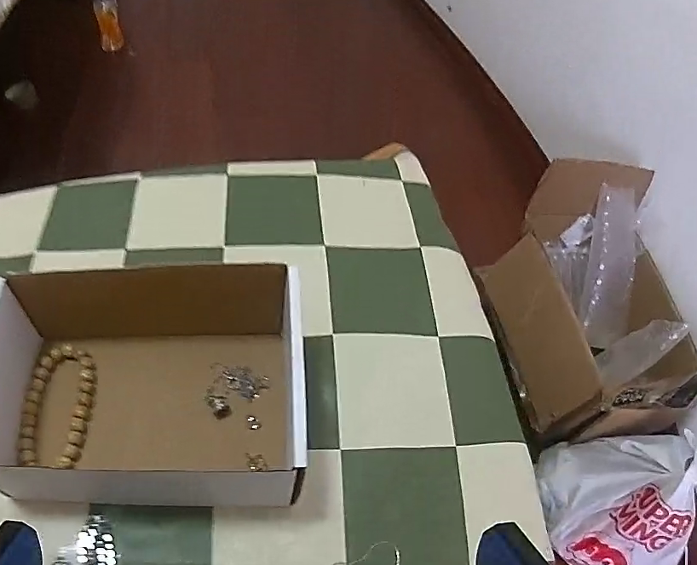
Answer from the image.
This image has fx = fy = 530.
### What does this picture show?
It shows a room seen from above, with a few pieces of jewellery in an open box on a checked table and packaging off to one side.

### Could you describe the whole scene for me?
A table with a checked covering holds a shallow open box containing a string of round beads and some small shiny pieces that look like jewellery. To the right, an open carton with clear plastic packaging sits near a white plastic bag by a pale wall. The floor is dark reddish-brown, and a small bottle-like item with orange contents is in the background.

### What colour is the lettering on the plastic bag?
Red

### Let me know whether the surface at <278, 146> is farther from the camera than 80 inches. True or false?
false

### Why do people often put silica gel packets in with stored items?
They absorb moisture and help keep the items dry.

